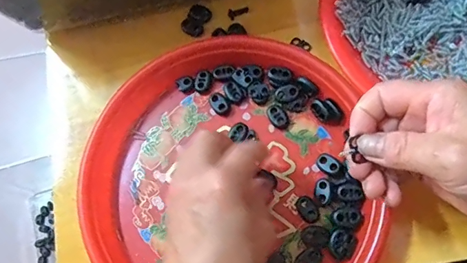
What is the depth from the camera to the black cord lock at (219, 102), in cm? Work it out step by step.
Edge pixels: (211, 95), (228, 112)
True span across the line of sight ≈ 2.1 cm
Span in the image = √((228 − 211)² + (112 − 95)²) = 24 px
Focal length ≈ 420 px
Distance = focal length × true span / span in the image = 420 × 2.1 / 24 = 36.8 cm
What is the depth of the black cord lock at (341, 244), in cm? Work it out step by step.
Edge pixels: (342, 228), (342, 260)
True span across the line of sight ≈ 2.4 cm
Span in the image = 260 − 228 = 32 px
Distance = focal length × true span / span in the image = 420 × 2.4 / 32 = 31.5 cm
